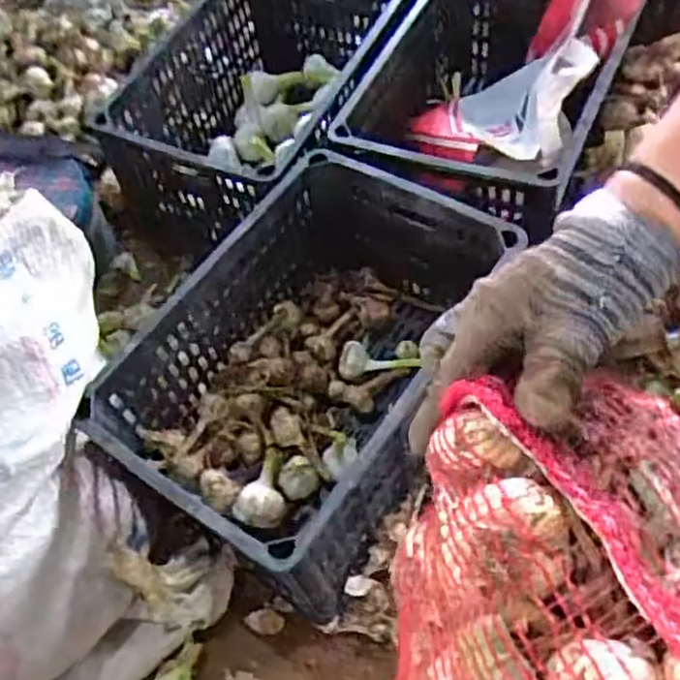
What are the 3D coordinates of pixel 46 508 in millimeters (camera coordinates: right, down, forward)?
(-275, 157, 670)

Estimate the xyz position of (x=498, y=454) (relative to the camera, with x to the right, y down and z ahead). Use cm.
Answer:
(6.7, 4.8, 30.2)

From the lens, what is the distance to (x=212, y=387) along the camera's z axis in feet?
2.834

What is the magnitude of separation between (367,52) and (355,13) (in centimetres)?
6.4

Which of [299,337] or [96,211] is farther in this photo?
[96,211]

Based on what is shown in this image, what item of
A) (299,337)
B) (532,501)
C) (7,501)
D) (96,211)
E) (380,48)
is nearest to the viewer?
(532,501)

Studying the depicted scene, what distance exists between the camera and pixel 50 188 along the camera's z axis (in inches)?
39.38

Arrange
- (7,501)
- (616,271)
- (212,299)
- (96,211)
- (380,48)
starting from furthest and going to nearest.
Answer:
1. (380,48)
2. (96,211)
3. (212,299)
4. (7,501)
5. (616,271)

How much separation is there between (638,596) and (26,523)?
568 millimetres

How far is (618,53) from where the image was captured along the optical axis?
91.3 cm

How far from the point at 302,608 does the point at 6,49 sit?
0.976m

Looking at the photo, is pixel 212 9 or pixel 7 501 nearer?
pixel 7 501

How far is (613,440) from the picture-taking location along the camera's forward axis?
310 millimetres

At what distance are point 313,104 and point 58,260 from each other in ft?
1.877

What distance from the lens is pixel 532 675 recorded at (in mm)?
254

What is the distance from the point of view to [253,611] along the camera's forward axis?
804mm

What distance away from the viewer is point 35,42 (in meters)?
1.173

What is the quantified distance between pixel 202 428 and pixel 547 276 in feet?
1.968

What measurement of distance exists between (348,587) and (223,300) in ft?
1.170

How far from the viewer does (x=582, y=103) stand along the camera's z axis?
835mm

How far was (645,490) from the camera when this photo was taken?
0.937 ft

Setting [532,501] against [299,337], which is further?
[299,337]

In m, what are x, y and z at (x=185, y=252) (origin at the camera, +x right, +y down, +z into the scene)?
(-0.247, -0.140, 1.146)
